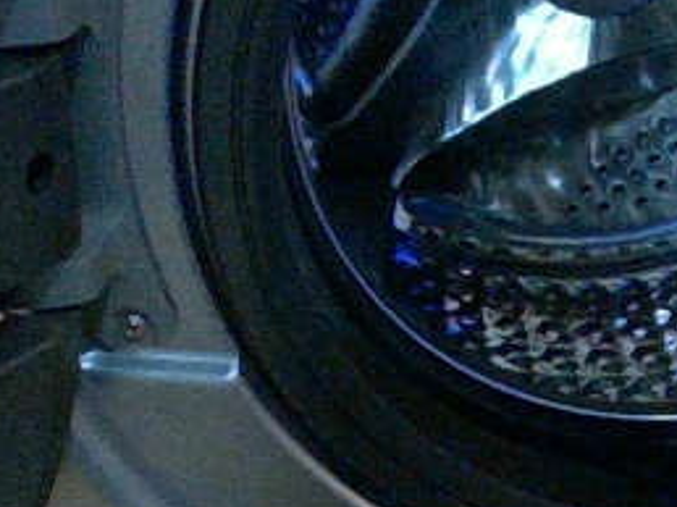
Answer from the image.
Question: Give the depth of pixel (24, 311) relative to the camera. [m]
Answer: 0.328 metres

Question: Estimate the distance from the camera to pixel (557, 200). [m]
Answer: 0.815 metres

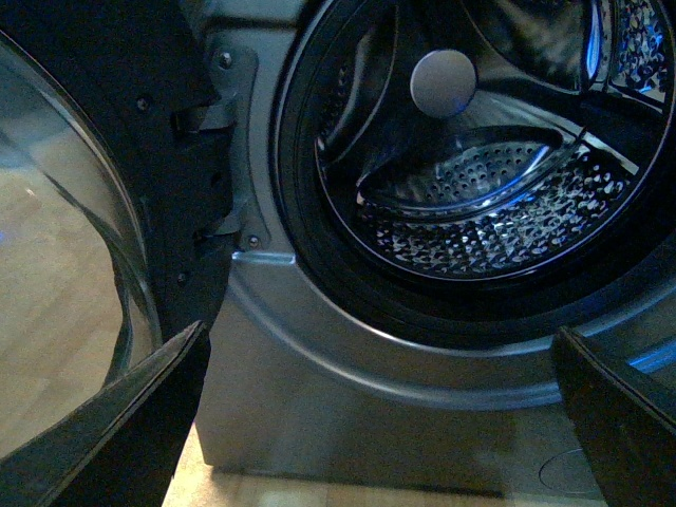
Question: Give the depth of the drum near (475, 200) relative to the camera. [m]
Answer: 0.796 metres

Question: Estimate the distance from the camera to pixel (164, 431). [m]
Answer: 0.079 metres

